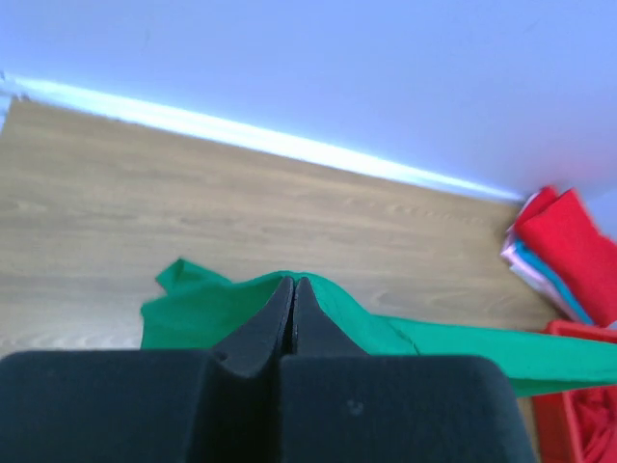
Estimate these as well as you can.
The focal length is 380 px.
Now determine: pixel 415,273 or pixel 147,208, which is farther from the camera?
pixel 415,273
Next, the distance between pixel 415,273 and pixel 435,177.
8.7 inches
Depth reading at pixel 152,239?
20.1 inches
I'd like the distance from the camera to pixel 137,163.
21.3 inches
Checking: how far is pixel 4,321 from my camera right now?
16.5 inches
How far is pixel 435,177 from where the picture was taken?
30.1 inches
